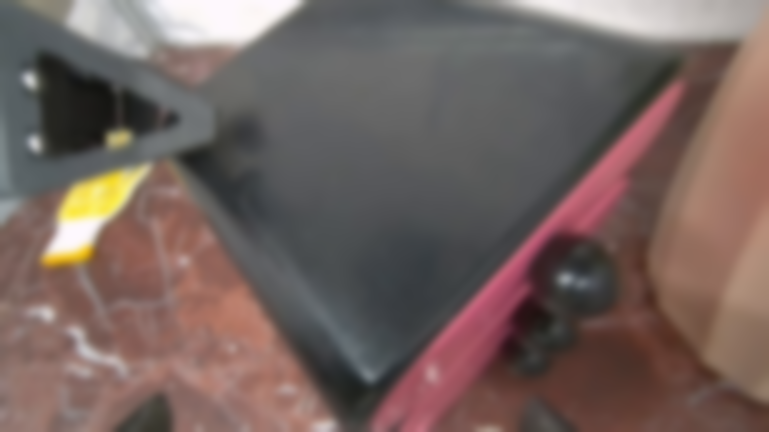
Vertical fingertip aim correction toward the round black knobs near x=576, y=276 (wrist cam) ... Up.
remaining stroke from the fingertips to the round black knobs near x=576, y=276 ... 37 mm.
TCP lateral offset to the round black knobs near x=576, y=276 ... Right 82 mm.
